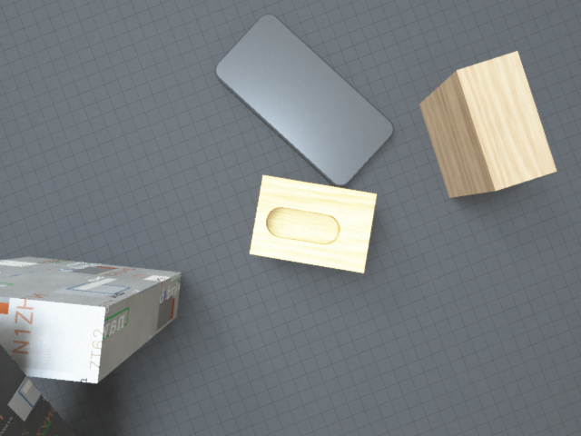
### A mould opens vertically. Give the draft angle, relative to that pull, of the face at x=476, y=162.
roughly 0°

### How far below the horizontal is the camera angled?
roughly 89°

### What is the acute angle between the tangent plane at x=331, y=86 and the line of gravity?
roughly 90°

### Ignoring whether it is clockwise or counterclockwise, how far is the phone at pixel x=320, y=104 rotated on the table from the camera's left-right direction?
roughly 43°

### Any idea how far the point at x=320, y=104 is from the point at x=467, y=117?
roughly 11 centimetres

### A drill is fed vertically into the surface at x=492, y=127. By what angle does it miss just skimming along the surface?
roughly 90°

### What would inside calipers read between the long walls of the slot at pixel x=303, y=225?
roughly 2 centimetres

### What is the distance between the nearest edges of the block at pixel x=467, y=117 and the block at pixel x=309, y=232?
roughly 7 centimetres

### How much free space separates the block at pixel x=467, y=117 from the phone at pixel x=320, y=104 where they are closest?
roughly 3 centimetres

